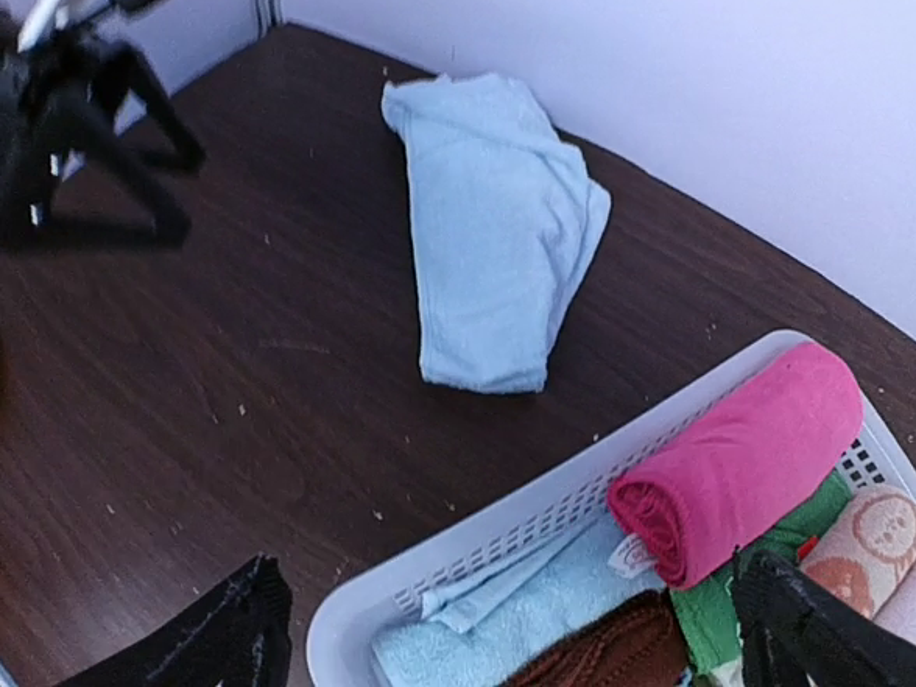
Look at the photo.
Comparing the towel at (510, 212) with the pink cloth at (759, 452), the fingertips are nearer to the pink cloth.
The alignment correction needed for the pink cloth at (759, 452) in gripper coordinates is 4.8 inches right and 2.8 inches down.
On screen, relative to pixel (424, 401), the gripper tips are lower.
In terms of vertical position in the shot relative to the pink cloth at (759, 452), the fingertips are further down.
